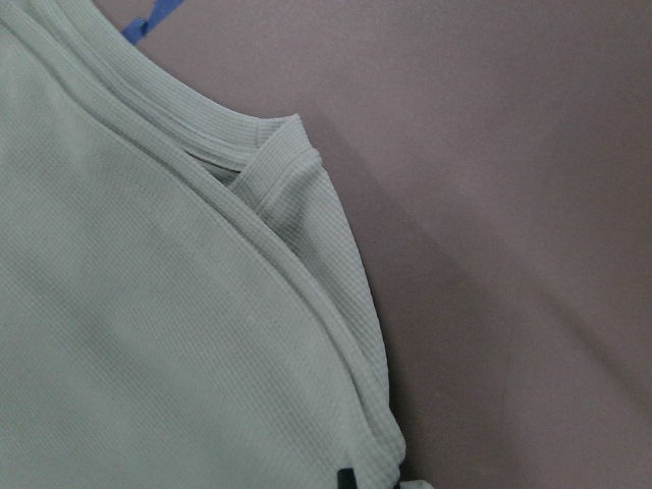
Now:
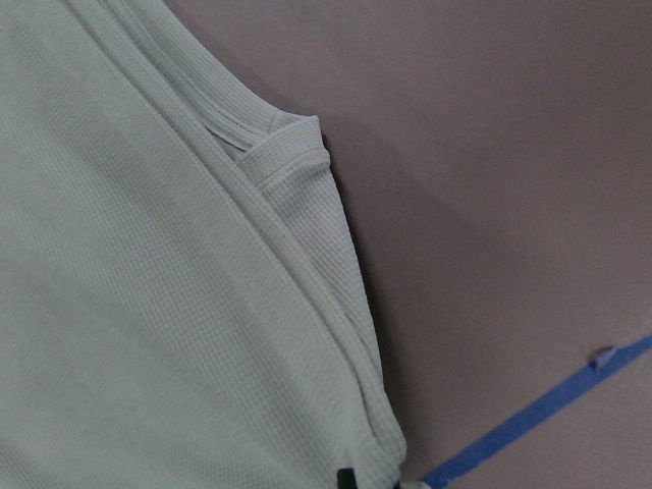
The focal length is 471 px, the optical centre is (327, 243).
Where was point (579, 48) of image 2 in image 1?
out of view
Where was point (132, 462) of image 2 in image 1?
out of view
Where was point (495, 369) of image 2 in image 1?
out of view
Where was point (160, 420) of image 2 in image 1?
out of view
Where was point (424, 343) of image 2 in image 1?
out of view
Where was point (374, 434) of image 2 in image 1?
moved
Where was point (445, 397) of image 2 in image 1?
out of view
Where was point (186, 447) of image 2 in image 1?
out of view
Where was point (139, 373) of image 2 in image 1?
out of view
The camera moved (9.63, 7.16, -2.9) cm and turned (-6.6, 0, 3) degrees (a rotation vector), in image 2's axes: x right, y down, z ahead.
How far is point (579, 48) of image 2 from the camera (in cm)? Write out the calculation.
Match in image 1: out of view, so can't triangulate
Estimated depth ≈ 20.4 cm
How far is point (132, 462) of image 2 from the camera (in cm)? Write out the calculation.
Match in image 1: out of view, so can't triangulate
Estimated depth ≈ 22.8 cm
